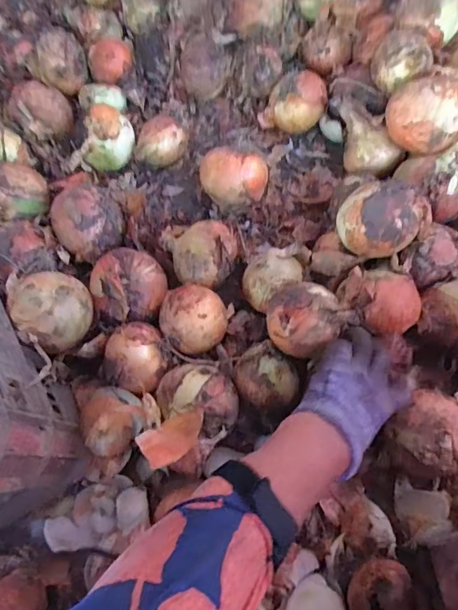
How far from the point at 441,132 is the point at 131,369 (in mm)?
431

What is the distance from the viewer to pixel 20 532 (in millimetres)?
483

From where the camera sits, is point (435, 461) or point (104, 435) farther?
point (104, 435)

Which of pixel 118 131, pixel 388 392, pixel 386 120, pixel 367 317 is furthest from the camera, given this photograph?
pixel 118 131

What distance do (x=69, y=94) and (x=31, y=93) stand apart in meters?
0.065

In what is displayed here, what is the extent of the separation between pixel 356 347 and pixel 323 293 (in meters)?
0.062

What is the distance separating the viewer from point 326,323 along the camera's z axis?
0.432m

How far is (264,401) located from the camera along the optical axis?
450mm

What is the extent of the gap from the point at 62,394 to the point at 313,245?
1.152 ft

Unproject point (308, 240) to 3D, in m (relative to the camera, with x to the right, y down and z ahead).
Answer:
(0.100, -0.081, 0.547)

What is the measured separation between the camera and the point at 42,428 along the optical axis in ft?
1.368

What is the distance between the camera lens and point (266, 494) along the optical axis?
0.891 feet

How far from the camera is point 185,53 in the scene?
2.035 ft

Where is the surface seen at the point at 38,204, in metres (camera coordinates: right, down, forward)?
(-0.243, -0.128, 0.558)

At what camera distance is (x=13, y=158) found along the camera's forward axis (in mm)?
583

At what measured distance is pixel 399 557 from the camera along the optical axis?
1.375 feet

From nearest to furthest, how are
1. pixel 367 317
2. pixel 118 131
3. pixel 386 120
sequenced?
pixel 367 317 → pixel 386 120 → pixel 118 131

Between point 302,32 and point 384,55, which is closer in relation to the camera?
point 384,55

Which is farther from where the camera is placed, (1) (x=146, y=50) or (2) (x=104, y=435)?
(1) (x=146, y=50)

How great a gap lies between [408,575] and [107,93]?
0.681m

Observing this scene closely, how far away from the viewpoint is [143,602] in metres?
0.198

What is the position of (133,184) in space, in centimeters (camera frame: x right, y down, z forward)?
(-13.6, -17.2, 62.3)

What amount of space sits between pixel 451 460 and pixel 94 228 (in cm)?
45.2
